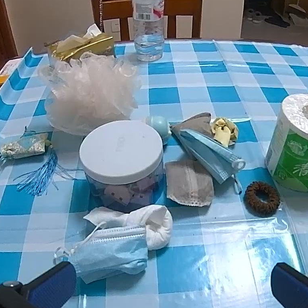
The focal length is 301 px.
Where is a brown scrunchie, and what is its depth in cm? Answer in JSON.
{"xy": [261, 198], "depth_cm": 38.3}
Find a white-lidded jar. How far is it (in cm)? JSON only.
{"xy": [121, 160], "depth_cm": 33.3}
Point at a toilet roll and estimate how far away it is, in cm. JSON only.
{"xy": [307, 141], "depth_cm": 32.9}
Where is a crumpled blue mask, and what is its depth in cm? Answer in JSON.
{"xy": [109, 256], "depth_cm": 28.7}
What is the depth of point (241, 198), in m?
0.388
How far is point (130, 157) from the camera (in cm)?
33.6
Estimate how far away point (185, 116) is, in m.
0.498
